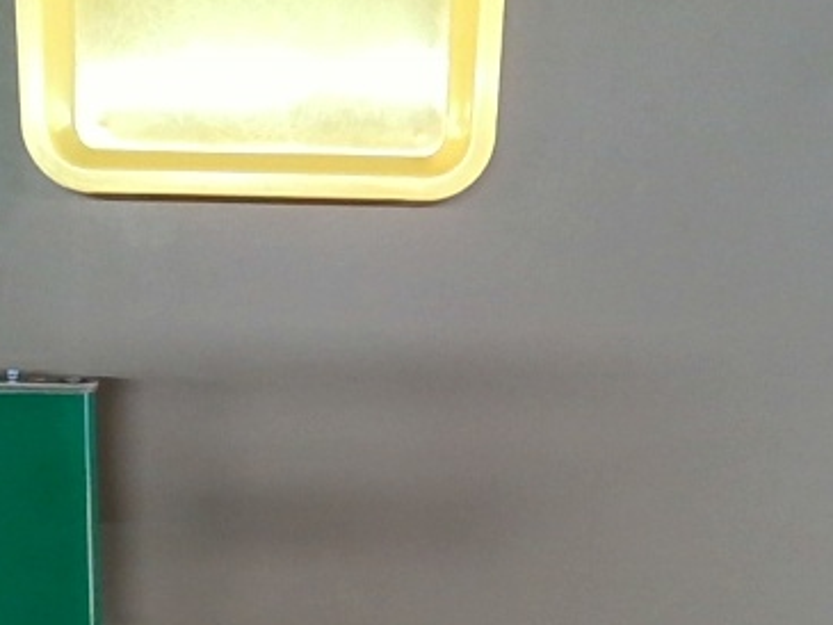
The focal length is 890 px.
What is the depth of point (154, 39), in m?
0.504
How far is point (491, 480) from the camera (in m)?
0.568
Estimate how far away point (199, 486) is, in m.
0.565
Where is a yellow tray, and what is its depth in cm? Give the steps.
Position in the image: (245, 30)
Endpoints: (19, 33), (500, 33)
Size in pixels = 500 − 19 = 481 px
Physical size ≈ 26.5 cm
Distance = focal length × physical size ÷ size in pixels = 890 × 26.5 ÷ 481 = 49.0 cm
